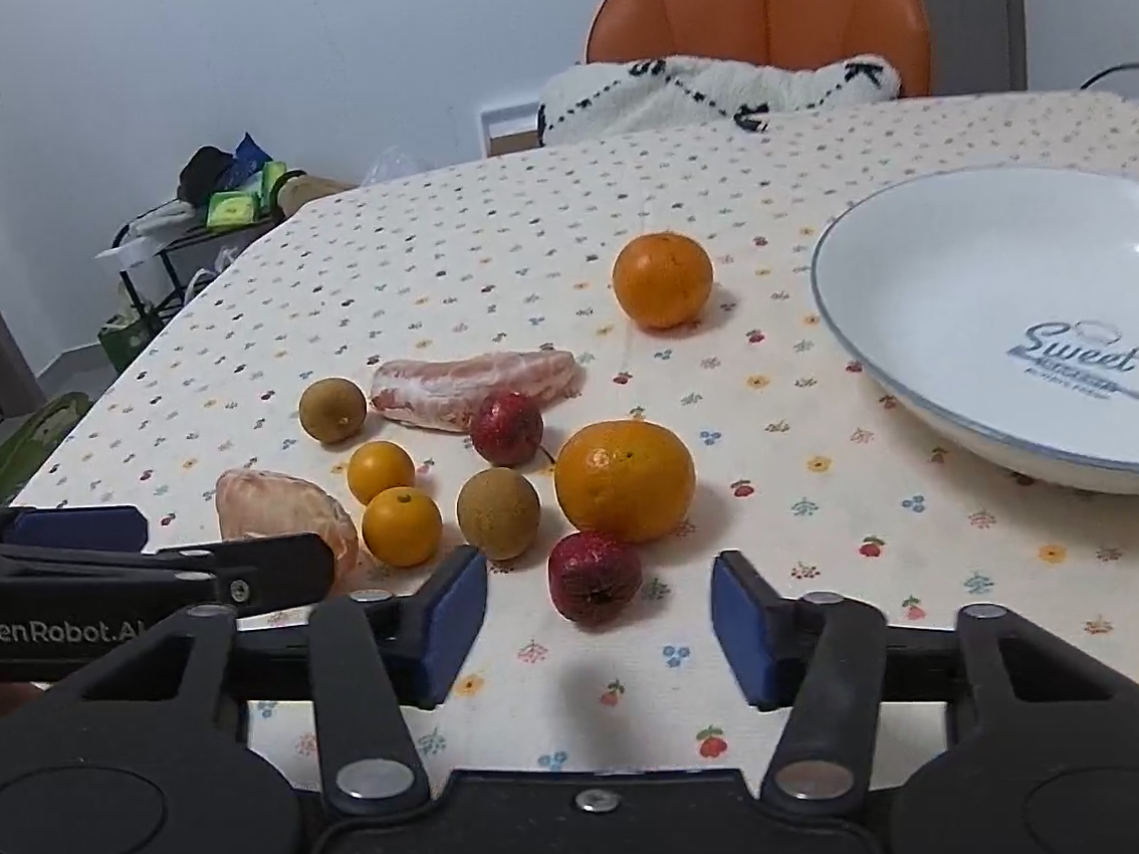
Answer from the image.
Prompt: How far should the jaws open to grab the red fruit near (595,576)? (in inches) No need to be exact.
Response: Something like 1 inch.

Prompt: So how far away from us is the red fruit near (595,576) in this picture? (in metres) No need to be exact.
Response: Approximately 0.19 metres.

